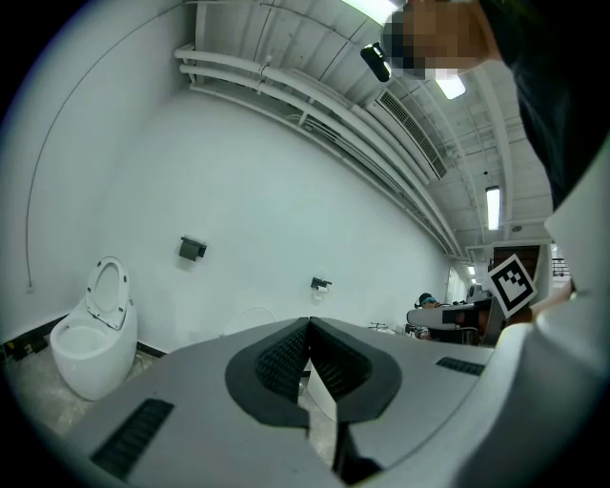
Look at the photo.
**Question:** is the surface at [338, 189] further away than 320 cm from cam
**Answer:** no

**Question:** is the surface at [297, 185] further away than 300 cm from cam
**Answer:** no

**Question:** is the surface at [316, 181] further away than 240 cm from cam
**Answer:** no

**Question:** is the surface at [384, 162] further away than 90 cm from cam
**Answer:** yes

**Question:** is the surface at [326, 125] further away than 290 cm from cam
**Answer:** no

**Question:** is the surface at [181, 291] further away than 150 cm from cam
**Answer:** no

